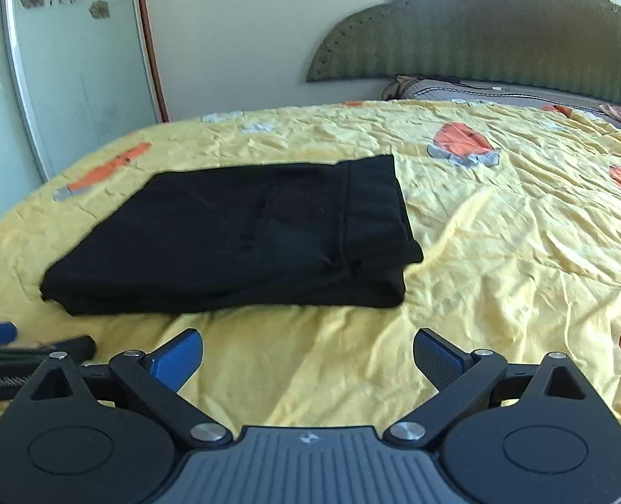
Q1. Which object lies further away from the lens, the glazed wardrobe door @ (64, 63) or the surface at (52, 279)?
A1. the glazed wardrobe door @ (64, 63)

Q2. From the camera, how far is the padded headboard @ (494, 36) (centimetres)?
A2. 105.2 centimetres

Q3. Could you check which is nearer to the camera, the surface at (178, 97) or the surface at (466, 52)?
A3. the surface at (466, 52)

